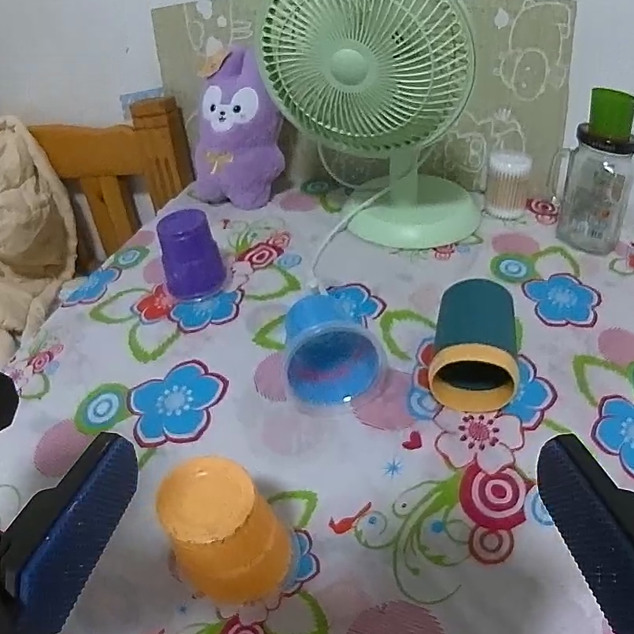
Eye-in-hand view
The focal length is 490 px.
Prompt: To centre the purple cup at column 193, row 263 in the photo, should the purple cup at column 193, row 263 be slid left or right, as seen from the camera?
Response: Right

Prompt: If the purple plush toy were moved to exactly where the orange cup at column 232, row 547 is, would it look bigger in the photo?
Response: Yes

Prompt: Would choosing the orange cup at column 232, row 547 be an error if the request was for whichever of the orange cup at column 232, row 547 and the green fan is further right in the image?
Response: Yes

Prompt: Is this statement true or false: the purple plush toy is not to the right of the green fan?
Response: True

Prompt: If the screen darkens row by row starting at the top, which of the orange cup at column 232, row 547 or the purple cup at column 193, row 263 goes dark first?
Response: The purple cup

Prompt: Suppose the image is rotated 180 degrees. Which of the green fan or the purple plush toy would end up nearer the top edge?
Response: The purple plush toy

